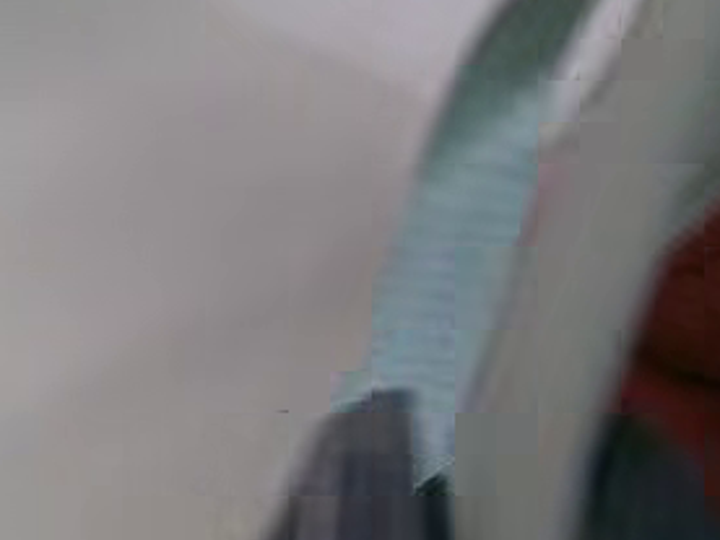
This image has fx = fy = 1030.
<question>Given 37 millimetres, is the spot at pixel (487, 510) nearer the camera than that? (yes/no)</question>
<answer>No.</answer>
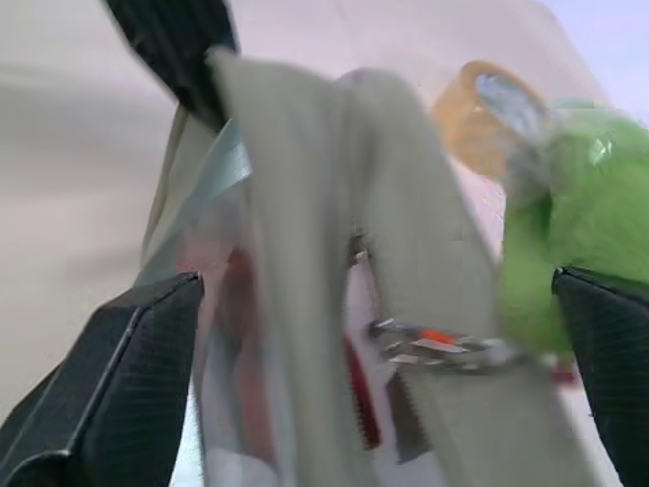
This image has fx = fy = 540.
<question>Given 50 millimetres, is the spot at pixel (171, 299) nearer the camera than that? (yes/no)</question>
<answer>No.</answer>
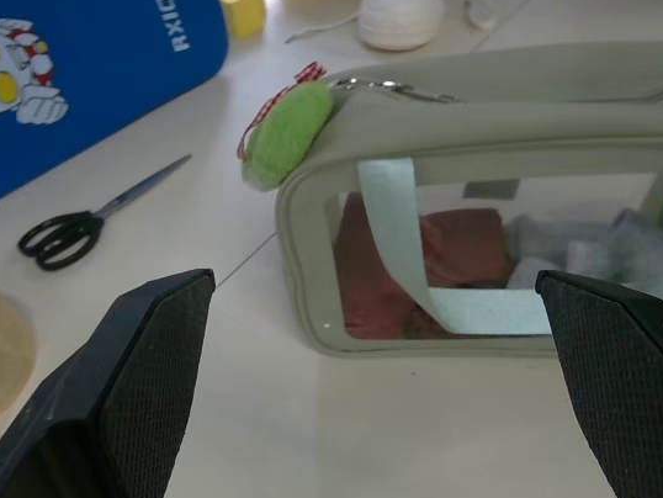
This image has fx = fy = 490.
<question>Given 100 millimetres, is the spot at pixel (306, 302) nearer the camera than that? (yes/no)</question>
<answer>No.</answer>
